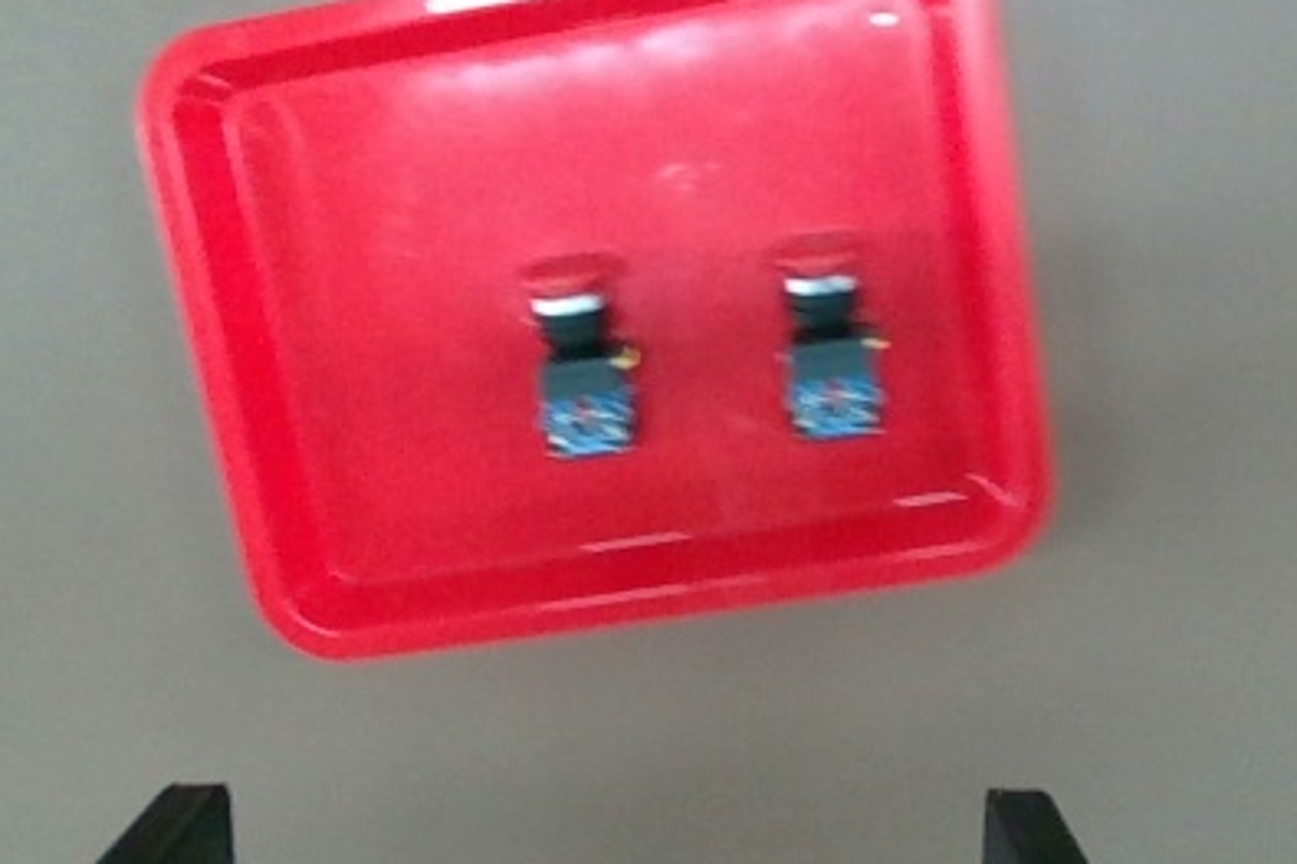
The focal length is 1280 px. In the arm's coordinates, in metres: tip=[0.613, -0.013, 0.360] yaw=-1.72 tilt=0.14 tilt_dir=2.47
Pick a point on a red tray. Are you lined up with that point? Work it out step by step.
Red tray: at (671, 116)
Going straight down, the gripper lands at: (732, 297)
Offset right in the image ≈ -0.024 m
Offset up in the image ≈ 0.073 m
Image right, in the arm's axes = (cos(yaw), sin(yaw)) = (cos(-1.72), sin(-1.72)) = (-0.149, -0.989)
Image up, in the arm's axes = (-sin(yaw), cos(yaw)) = (0.989, -0.149)
Move = offset right · image right + offset up · image up = -0.024 · (-0.149, -0.989) + 0.073 · (0.989, -0.149) = (0.076, 0.013) m
Goal = tip + move = (0.613, -0.013) + (0.076, 0.013) = (0.689, 0.000) m
Length of the move = √(0.076² + 0.013²) = 0.077 m
Lined up (within 0.02 m)? 0.077 ≥ 0.02, so no
